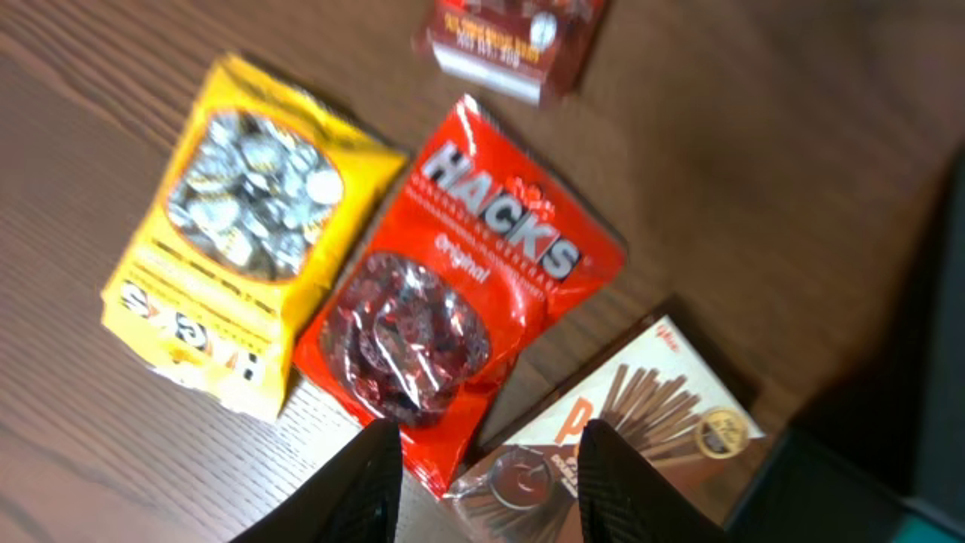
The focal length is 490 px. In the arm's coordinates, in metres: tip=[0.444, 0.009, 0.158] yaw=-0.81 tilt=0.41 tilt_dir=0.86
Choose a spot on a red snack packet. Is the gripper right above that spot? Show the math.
Red snack packet: pixel (493, 251)
Spot straight below the gripper: (495, 327)
Gap right in the picture ≈ -0.002 m
Gap up in the picture ≈ 0.037 m
Picture right, in the arm's axes = (cos(yaw), sin(yaw)) = (cos(-0.81), sin(-0.81)) = (0.689, -0.724)
Picture up, in the arm's axes = (-sin(yaw), cos(yaw)) = (0.724, 0.689)
Move = gap right × picture right + gap up × picture up = -0.002 × (0.689, -0.724) + 0.037 × (0.724, 0.689) = (0.025, 0.027) m
Goal = tip + move = (0.444, 0.009) + (0.025, 0.027) = (0.469, 0.036) m
Length of the move = √(0.025² + 0.027²) = 0.037 m
Lined up (within 0.02 m)? 0.037 ≥ 0.02, so no
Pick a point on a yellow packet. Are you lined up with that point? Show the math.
Yellow packet: pixel (279, 174)
Spot straight below the gripper: (495, 327)
Gap right in the picture ≈ -0.109 m
Gap up in the picture ≈ 0.075 m
Picture right, in the arm's axes = (cos(yaw), sin(yaw)) = (cos(-0.81), sin(-0.81)) = (0.689, -0.724)
Picture up, in the arm's axes = (-sin(yaw), cos(yaw)) = (0.724, 0.689)
Move = gap right × picture right + gap up × picture up = -0.109 × (0.689, -0.724) + 0.075 × (0.724, 0.689) = (-0.021, 0.131) m
Goal = tip + move = (0.444, 0.009) + (-0.021, 0.131) = (0.423, 0.140) m
Length of the move = √((-0.021)² + 0.131²) = 0.133 m
Lined up (within 0.02 m)? 0.133 ≥ 0.02, so no
